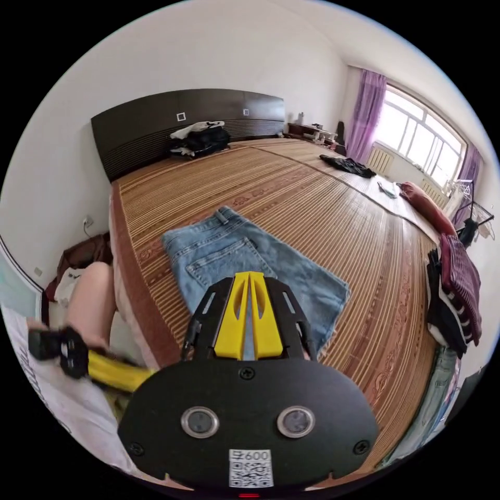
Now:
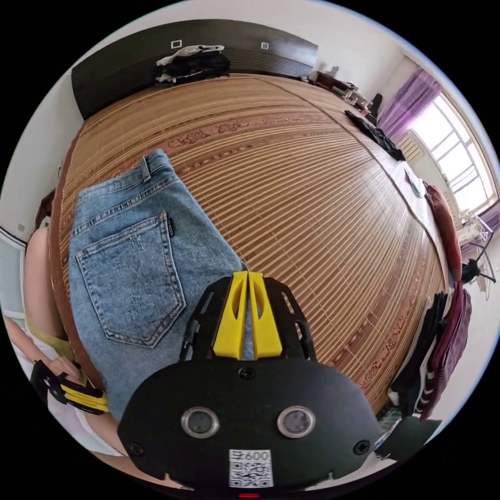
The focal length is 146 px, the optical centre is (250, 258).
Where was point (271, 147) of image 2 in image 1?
[286, 201]
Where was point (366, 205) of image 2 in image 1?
[352, 221]
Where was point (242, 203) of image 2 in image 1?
[284, 233]
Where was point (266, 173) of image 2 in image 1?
[290, 216]
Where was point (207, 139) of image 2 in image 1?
[249, 201]
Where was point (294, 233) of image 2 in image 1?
[315, 243]
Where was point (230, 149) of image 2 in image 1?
[265, 205]
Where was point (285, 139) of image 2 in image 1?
[291, 194]
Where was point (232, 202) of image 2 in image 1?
[279, 233]
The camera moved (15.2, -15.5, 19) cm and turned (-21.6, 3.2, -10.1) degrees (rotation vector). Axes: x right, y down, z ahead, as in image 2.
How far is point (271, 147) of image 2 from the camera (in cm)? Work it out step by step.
Same point in image 1: (286, 201)
Lens distortion: too large to triangulate
Depth by eye ≈ 35.6 cm
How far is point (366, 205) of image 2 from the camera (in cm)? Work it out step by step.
Same point in image 1: (352, 221)
Lens distortion: too large to triangulate
Depth by eye ≈ 37.2 cm
